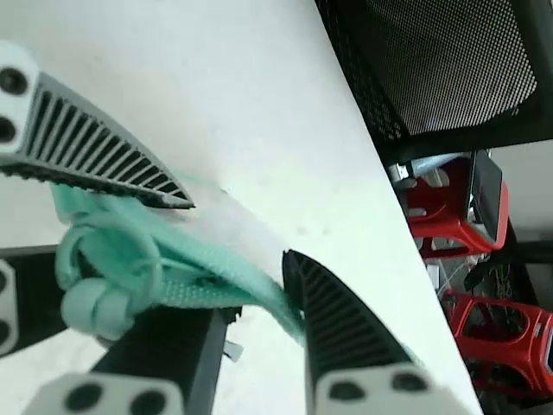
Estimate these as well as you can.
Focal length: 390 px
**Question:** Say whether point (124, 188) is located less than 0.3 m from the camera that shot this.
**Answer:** yep

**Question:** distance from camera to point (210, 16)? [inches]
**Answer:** Roughly 14 in.

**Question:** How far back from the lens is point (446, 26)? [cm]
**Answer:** Maybe 53 cm.

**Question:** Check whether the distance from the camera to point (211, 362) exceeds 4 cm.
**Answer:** yep

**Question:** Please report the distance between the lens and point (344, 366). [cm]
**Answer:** Somewhere near 8 cm.

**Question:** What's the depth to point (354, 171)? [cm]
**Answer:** The depth is 46 cm.

